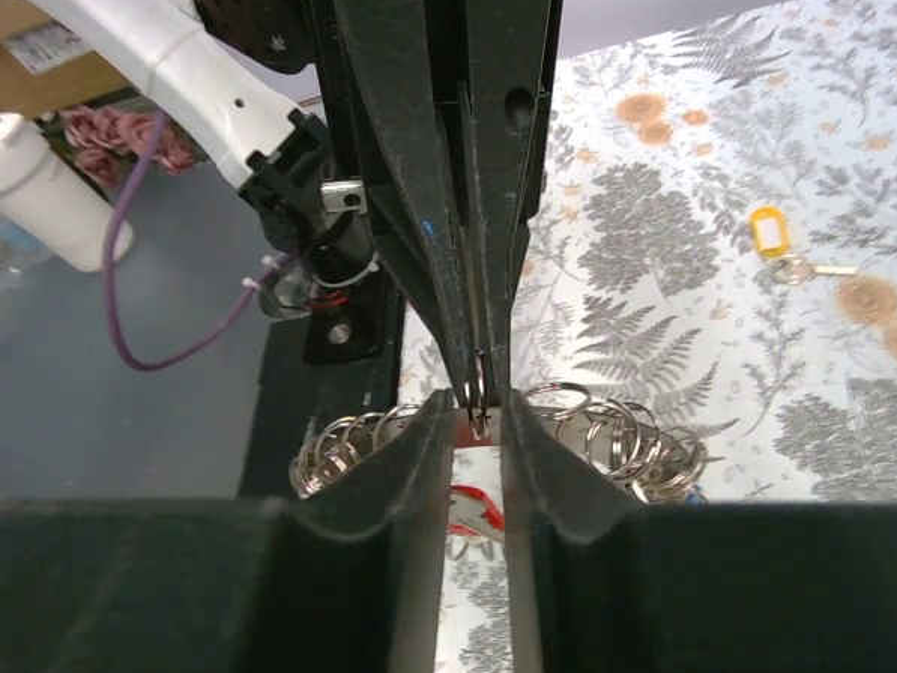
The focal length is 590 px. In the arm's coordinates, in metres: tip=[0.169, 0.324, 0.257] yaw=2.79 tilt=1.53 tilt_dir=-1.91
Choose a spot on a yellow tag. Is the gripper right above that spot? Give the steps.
Yellow tag: pixel (770, 229)
Going straight down, the gripper lands at: (487, 423)
Offset right in the image ≈ 0.164 m
Offset up in the image ≈ 0.253 m
Image right, in the arm's axes = (cos(yaw), sin(yaw)) = (cos(2.79), sin(2.79)) = (-0.939, 0.344)
Image up, in the arm's axes = (-sin(yaw), cos(yaw)) = (-0.344, -0.939)
Move = offset right × image right + offset up × image up = 0.164 × (-0.939, 0.344) + 0.253 × (-0.344, -0.939) = (-0.241, -0.181) m
Target = tip + move = (0.169, 0.324) + (-0.241, -0.181) = (-0.072, 0.143) m
Distance to move = √((-0.241)² + (-0.181)²) = 0.301 m
Lined up (within 0.02 m)? 0.301 ≥ 0.02, so no
